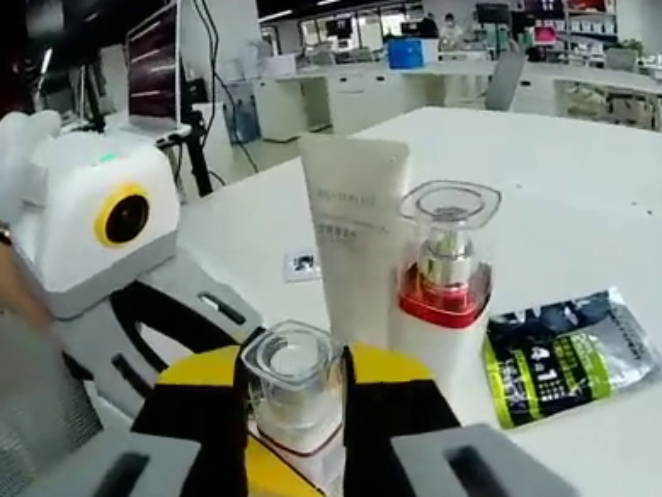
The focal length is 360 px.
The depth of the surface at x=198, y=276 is 7in.
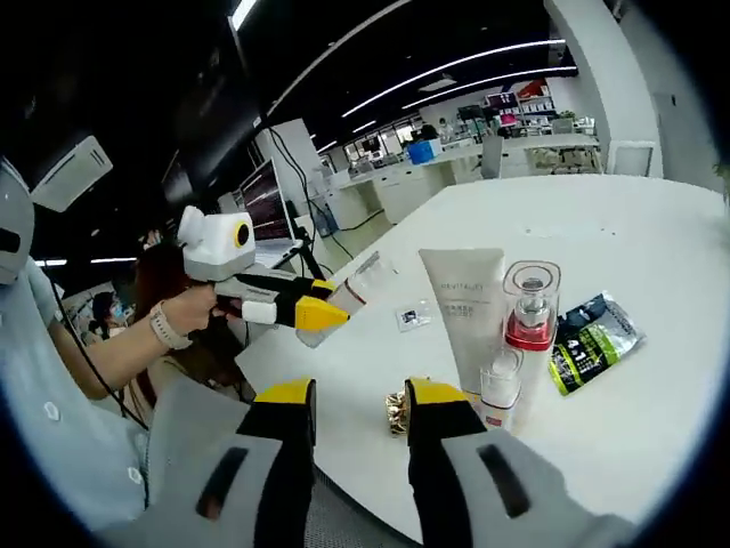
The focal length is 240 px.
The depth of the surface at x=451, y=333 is 7in.
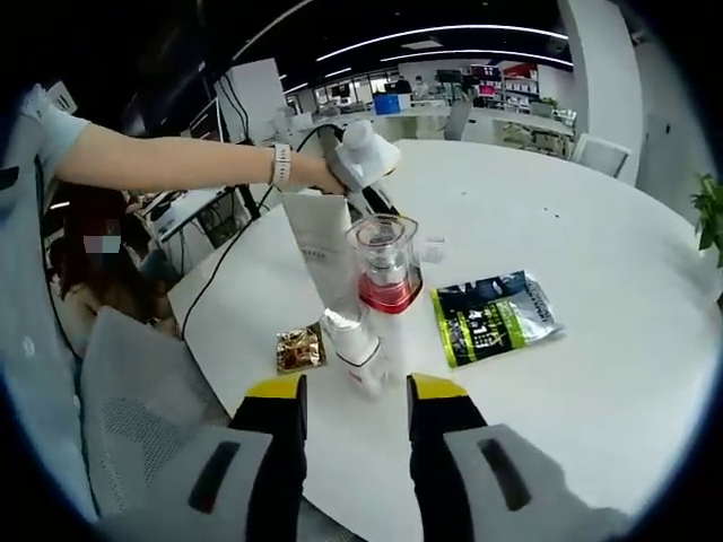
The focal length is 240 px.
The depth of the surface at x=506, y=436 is 2in.
